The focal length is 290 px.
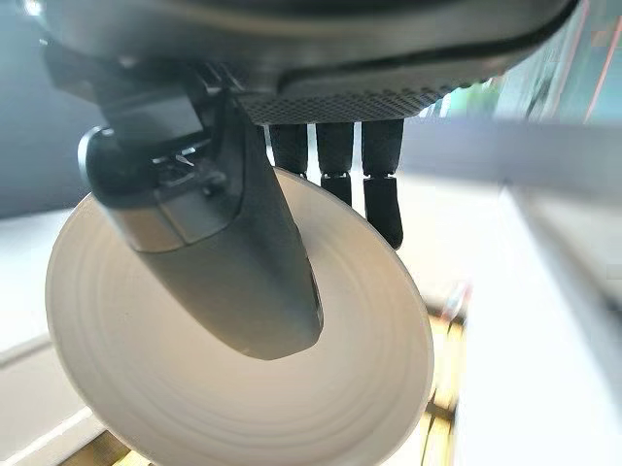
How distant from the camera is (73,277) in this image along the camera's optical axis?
0.131 meters

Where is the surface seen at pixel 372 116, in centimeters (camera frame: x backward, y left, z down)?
(-7.8, -1.7, -3.3)

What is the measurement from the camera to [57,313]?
0.432 ft

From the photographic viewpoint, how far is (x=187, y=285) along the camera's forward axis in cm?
6.9

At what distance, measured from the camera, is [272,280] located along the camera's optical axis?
0.240 feet

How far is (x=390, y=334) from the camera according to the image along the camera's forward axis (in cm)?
12.4

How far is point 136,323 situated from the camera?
0.496 feet

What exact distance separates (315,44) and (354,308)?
0.344 feet

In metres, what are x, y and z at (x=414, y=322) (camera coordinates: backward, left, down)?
(-0.114, -0.040, 0.031)

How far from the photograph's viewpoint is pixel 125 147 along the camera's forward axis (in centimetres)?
5.1

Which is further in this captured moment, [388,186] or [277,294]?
[388,186]

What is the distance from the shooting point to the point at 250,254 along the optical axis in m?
0.066

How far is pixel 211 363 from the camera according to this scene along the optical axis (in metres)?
0.159

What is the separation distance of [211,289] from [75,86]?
0.045m

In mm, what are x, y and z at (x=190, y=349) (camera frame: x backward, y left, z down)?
(-159, 65, 58)

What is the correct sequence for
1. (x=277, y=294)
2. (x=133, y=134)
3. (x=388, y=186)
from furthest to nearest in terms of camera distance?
1. (x=388, y=186)
2. (x=277, y=294)
3. (x=133, y=134)

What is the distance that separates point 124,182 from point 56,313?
121mm

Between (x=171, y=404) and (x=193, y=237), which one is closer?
(x=193, y=237)

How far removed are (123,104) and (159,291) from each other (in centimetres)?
12.5

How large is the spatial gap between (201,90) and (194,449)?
171mm

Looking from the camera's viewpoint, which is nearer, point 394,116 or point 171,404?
point 394,116

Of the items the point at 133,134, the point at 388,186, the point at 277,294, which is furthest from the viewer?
the point at 388,186

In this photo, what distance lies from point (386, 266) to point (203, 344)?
11.0cm
